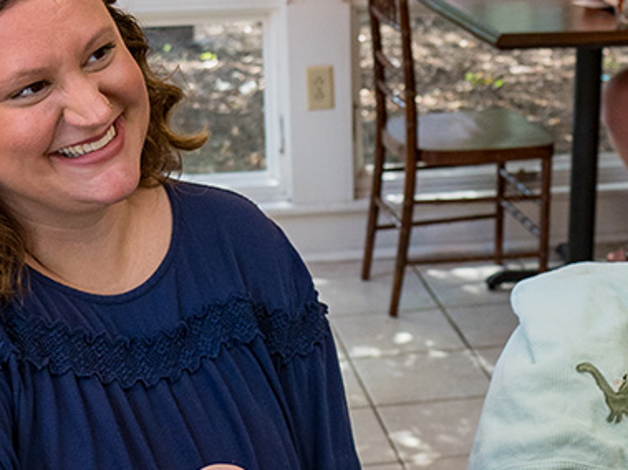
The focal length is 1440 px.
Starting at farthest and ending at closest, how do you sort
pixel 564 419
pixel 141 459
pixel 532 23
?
pixel 532 23, pixel 564 419, pixel 141 459

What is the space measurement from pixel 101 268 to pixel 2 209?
12 centimetres

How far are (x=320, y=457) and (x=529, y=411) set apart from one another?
11.5 inches

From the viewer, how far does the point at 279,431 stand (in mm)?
1596

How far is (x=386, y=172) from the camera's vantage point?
4.80 meters

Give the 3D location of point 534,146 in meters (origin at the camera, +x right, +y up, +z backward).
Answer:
(0.63, 0.26, -4.13)

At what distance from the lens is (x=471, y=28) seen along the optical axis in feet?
12.7

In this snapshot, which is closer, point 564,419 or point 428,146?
point 564,419

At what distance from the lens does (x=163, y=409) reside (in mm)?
1522

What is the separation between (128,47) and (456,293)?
2879 millimetres

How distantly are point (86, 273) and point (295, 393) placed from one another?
0.27m

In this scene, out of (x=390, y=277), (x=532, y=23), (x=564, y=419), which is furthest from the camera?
(x=390, y=277)

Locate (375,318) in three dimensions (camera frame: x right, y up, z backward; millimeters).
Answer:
(181, -247, -4268)

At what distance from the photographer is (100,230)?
62.7 inches

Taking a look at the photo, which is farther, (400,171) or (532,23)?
(400,171)

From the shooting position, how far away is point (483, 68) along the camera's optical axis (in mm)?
4843

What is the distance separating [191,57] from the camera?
4.62 m

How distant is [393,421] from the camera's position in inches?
142

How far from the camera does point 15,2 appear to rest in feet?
4.79

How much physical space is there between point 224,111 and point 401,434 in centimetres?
154

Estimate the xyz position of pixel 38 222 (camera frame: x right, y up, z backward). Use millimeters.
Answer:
(-287, 13, -1567)

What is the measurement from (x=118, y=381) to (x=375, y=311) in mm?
2834
